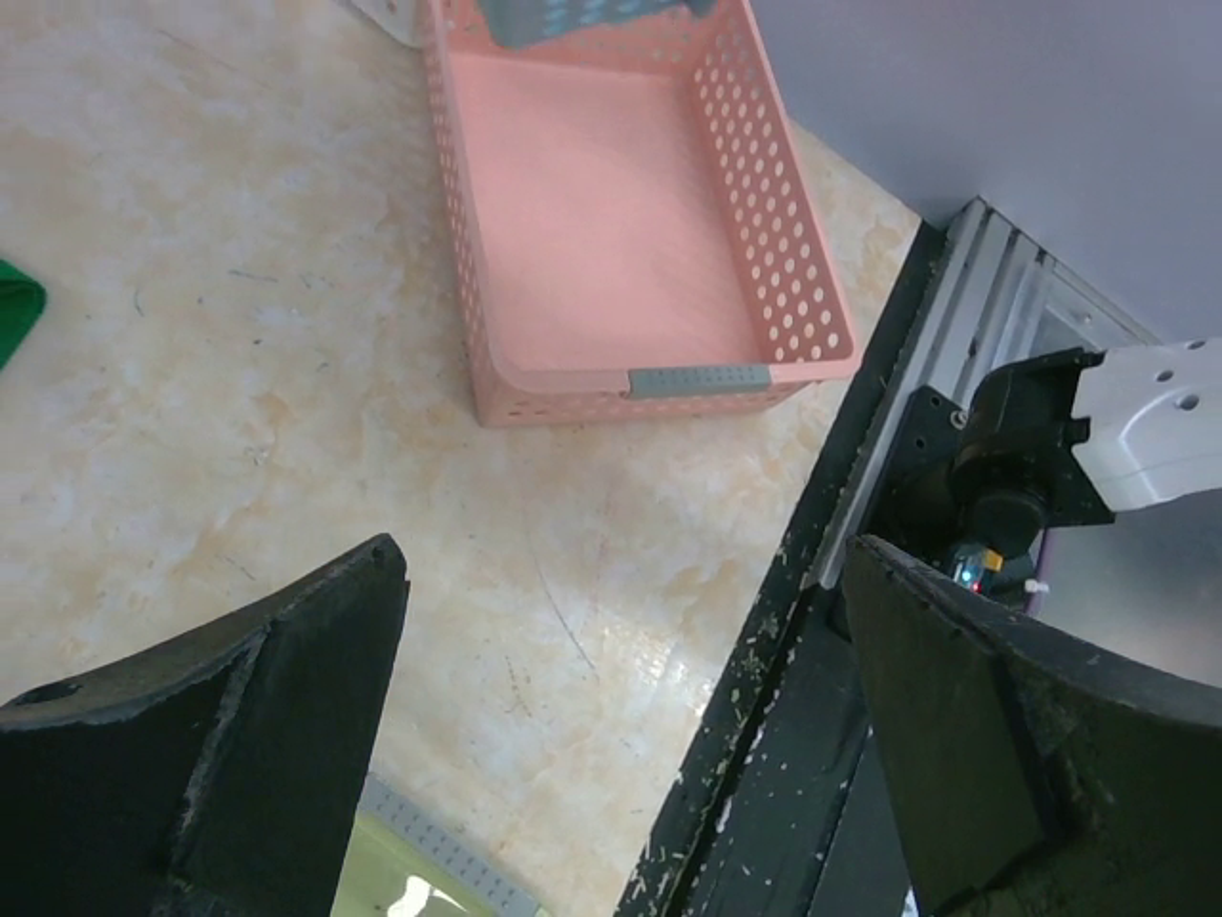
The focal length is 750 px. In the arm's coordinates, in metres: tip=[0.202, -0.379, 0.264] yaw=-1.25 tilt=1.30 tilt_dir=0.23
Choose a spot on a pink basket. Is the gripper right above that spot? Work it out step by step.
Pink basket: at (646, 276)
Where the gripper would land: (474, 694)
Offset right in the image ~ 0.088 m
Offset up in the image ~ 0.263 m
Image right, in the arm's axes = (cos(yaw), sin(yaw)) = (cos(-1.25), sin(-1.25)) = (0.315, -0.949)
Image up, in the arm's axes = (-sin(yaw), cos(yaw)) = (0.949, 0.315)
Move = offset right * image right + offset up * image up = 0.088 * (0.315, -0.949) + 0.263 * (0.949, 0.315) = (0.277, -0.001) m
Goal = tip + move = (0.202, -0.379) + (0.277, -0.001) = (0.479, -0.380) m
Distance to move = sqrt(0.277**2 + (-0.001)**2) = 0.277 m
Lined up (within 0.02 m)? 0.277 >= 0.02, so no
